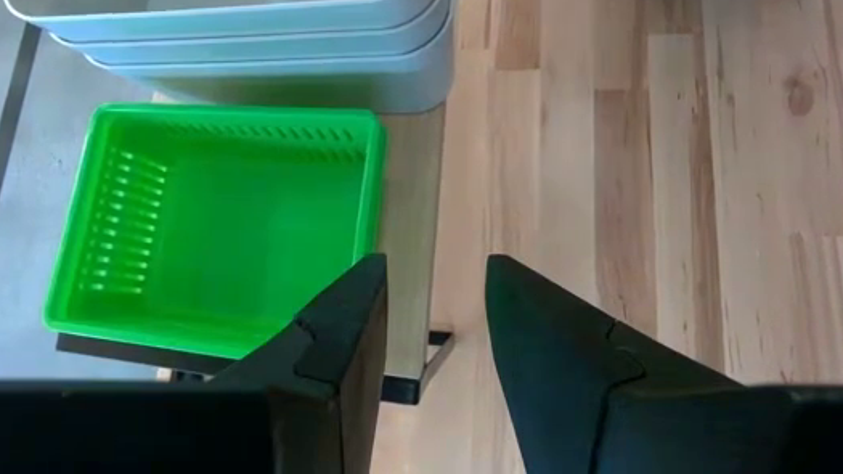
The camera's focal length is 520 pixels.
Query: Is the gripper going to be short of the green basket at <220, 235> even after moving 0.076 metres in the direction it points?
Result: Yes.
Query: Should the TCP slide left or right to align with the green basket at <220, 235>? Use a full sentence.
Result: To reach the green basket at <220, 235>, the hand has to go left.
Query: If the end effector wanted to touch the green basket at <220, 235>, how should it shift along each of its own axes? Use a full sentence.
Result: Measured from the fingertips in the gripper frame, the green basket at <220, 235> lies 0.115 metres left, 0.074 metres down and 0.181 metres forward.
